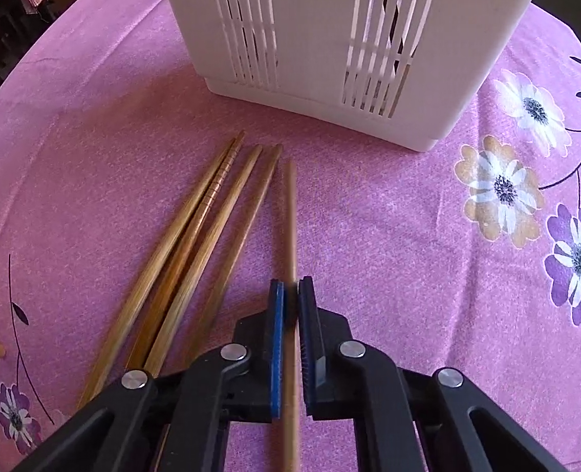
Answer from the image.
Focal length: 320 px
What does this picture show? A black gripper is positioned around one of several thin wooden sticks lying on a purple floral cloth, near a white slotted container.
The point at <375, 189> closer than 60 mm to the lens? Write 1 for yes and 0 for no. 0
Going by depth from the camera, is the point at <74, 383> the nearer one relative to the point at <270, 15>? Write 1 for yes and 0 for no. 0
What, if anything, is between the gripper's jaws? A thin wooden stick
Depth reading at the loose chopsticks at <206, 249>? Approx. 134 mm.
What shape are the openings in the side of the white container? Long, narrow slots
